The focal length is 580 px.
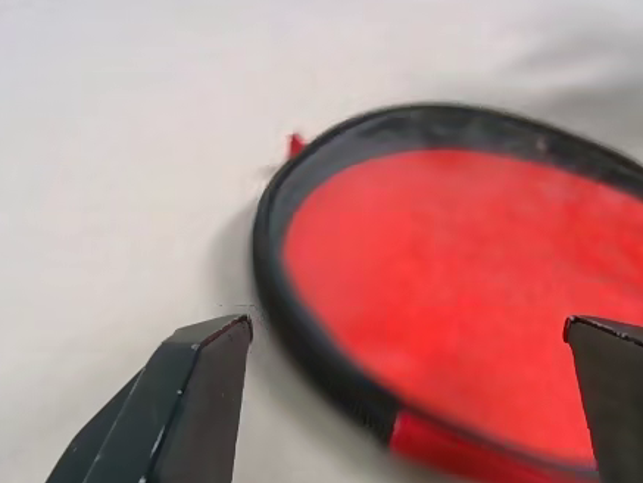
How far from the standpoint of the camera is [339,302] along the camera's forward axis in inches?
7.68

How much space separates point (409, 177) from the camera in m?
0.256

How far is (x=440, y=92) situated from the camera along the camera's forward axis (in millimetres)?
344

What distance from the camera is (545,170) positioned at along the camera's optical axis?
26.6 cm

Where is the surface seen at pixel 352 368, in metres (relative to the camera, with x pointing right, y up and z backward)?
(0.009, -0.038, -0.169)

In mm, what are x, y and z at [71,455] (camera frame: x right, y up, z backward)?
(-28, -24, -64)

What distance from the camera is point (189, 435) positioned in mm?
69

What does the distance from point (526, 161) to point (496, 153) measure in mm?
14

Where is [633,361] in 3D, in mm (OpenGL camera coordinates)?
(44, -17, -78)

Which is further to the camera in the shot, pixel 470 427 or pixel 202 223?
pixel 202 223

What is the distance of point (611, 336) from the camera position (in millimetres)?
85

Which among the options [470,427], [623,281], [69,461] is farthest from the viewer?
[623,281]

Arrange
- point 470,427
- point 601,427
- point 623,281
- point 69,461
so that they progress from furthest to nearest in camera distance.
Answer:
point 623,281
point 470,427
point 601,427
point 69,461

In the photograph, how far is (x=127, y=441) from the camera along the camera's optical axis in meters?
0.064

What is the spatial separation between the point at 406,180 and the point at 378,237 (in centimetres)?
4.2

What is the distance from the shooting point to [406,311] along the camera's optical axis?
19.6 cm

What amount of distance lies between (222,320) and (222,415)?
0.020 m

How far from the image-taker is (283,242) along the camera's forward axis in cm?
21.5

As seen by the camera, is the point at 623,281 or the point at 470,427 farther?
the point at 623,281

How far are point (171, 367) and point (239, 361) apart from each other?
0.080 ft

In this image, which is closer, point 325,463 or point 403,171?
point 325,463

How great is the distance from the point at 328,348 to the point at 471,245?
0.083m

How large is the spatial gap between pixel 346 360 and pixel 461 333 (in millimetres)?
43
